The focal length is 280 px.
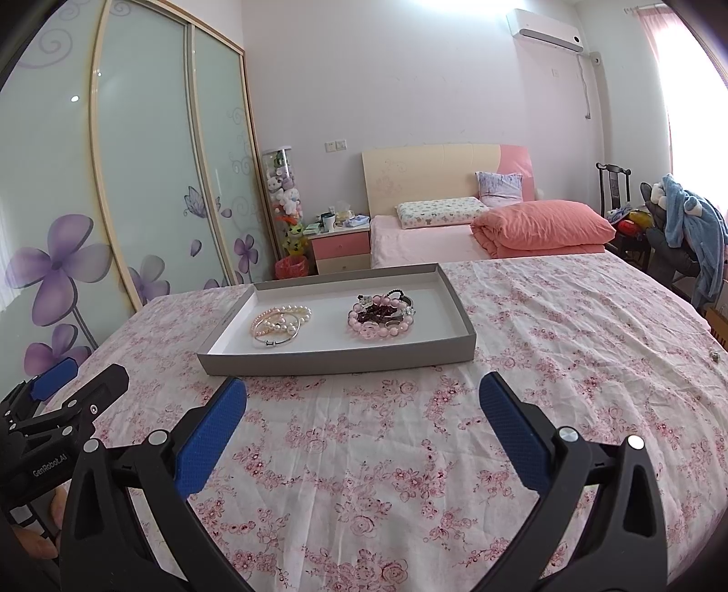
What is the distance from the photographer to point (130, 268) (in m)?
0.843

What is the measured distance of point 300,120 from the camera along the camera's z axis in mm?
1957

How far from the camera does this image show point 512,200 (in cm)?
191.9

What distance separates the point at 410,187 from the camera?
6.970ft

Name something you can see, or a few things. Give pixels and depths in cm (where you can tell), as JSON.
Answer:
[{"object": "bed", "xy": [432, 244], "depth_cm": 152.1}, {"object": "shallow grey tray", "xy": [337, 362], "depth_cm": 28.3}, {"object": "nightstand", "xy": [341, 248], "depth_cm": 208.0}, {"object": "silver bangle", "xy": [280, 324]}, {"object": "pink floral cloth", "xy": [569, 346], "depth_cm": 25.9}]

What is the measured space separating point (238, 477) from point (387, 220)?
205.6 centimetres

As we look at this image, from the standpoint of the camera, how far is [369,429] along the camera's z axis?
0.225m

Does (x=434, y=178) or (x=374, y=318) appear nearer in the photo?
(x=374, y=318)

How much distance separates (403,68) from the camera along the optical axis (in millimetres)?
1726

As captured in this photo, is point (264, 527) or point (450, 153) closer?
point (264, 527)

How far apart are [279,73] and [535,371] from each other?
2628mm

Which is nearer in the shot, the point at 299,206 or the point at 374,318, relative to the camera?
the point at 374,318

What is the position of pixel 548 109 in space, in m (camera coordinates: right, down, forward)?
(1.710, -1.720, 1.745)

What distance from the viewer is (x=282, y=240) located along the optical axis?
2203 mm

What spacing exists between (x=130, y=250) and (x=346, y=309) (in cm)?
104.4

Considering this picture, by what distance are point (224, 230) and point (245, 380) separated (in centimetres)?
157.6

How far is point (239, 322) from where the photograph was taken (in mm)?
412

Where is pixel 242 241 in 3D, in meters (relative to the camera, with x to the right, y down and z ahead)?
(-0.855, -0.385, 1.831)
